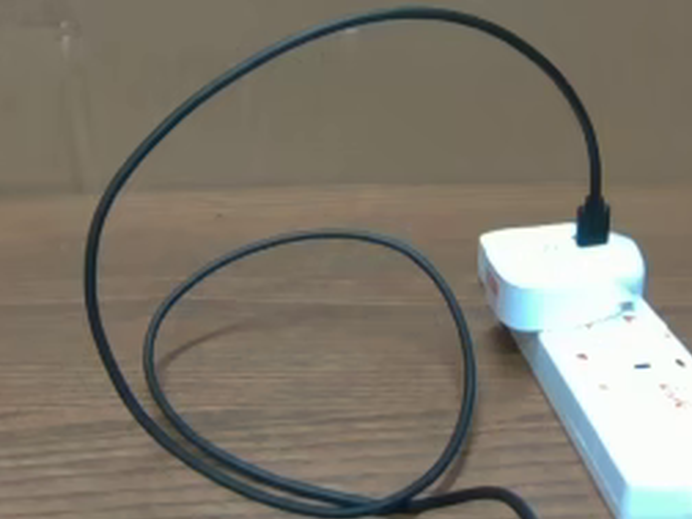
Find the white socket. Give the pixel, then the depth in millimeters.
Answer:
[630, 388], 383 millimeters

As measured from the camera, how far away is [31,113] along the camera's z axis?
609 mm

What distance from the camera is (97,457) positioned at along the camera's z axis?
15.02 inches

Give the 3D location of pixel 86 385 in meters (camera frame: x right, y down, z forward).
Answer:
(-0.127, 0.062, 0.428)

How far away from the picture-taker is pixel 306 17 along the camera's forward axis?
0.581 meters

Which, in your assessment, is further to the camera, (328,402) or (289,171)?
(289,171)

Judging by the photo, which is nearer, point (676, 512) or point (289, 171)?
point (676, 512)

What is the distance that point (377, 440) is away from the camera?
39.2 centimetres

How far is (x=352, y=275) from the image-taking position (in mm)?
521

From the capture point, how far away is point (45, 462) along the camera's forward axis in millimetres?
377

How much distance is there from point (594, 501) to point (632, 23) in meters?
0.345

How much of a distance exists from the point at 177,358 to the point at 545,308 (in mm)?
180

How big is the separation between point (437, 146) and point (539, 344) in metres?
0.237

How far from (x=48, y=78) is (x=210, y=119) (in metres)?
0.116

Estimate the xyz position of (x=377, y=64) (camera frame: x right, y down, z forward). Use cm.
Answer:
(2.0, -13.1, 59.7)

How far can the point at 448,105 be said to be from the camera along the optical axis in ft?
2.005

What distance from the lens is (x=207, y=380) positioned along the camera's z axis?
43.1cm

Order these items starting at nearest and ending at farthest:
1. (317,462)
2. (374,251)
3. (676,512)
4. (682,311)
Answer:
(676,512)
(317,462)
(682,311)
(374,251)

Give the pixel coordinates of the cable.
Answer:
(465, 361)
